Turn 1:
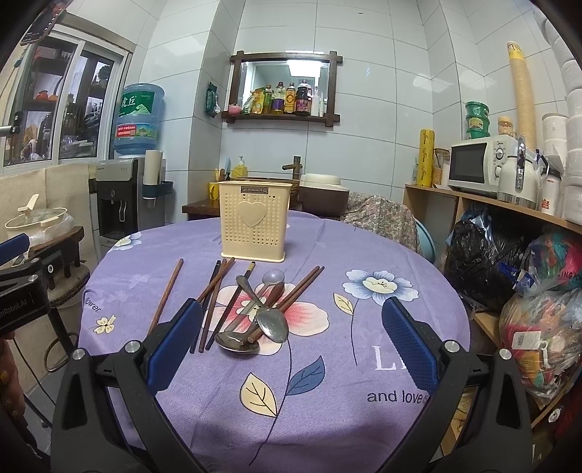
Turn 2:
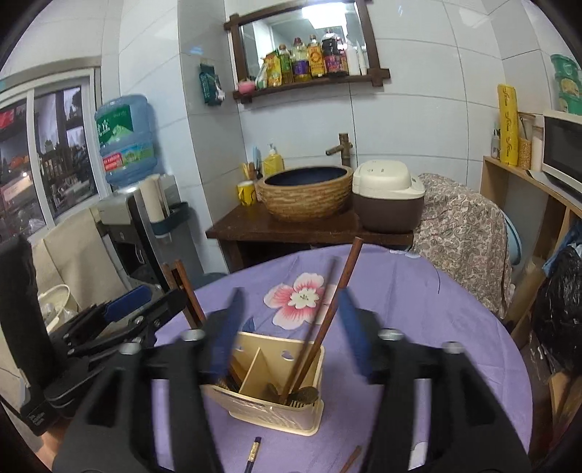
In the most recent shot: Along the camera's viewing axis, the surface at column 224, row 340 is 0.074 m out.
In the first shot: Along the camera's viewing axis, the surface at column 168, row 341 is 0.069 m out.
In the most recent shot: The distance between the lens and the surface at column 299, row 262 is 0.547 m.
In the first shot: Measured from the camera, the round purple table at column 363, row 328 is 0.260 m away.
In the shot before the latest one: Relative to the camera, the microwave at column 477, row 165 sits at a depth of 0.706 m.
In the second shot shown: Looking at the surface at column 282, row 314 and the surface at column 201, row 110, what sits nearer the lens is the surface at column 282, row 314.
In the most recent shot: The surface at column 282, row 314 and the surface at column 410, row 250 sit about 0.463 m from each other.
